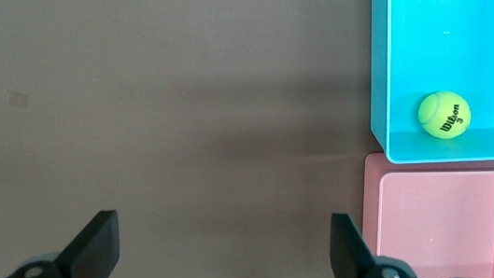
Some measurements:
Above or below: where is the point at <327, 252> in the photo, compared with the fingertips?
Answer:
In the photo, the point at <327, 252> is below the fingertips.
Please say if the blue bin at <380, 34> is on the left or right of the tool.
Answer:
Right!
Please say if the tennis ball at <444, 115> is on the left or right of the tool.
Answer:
Right!
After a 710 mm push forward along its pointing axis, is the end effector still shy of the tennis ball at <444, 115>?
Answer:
No.
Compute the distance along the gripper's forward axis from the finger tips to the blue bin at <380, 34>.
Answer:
About 32 cm, forward only.
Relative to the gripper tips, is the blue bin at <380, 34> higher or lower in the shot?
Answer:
The blue bin at <380, 34> is higher in the shot.
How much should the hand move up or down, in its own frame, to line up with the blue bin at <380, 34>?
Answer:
Go 10 cm up.
